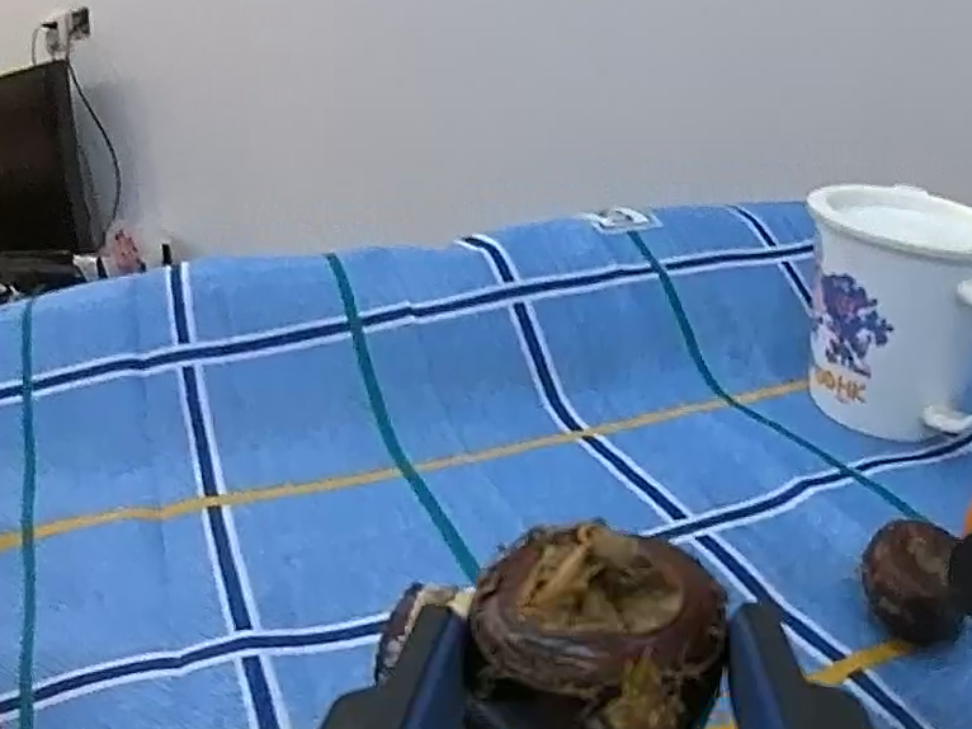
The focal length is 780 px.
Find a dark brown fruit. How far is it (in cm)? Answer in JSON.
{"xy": [600, 628], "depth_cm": 11.0}
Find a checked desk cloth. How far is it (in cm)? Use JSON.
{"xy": [184, 531], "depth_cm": 24.9}
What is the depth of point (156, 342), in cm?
29.8
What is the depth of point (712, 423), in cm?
33.5
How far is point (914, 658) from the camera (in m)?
0.213
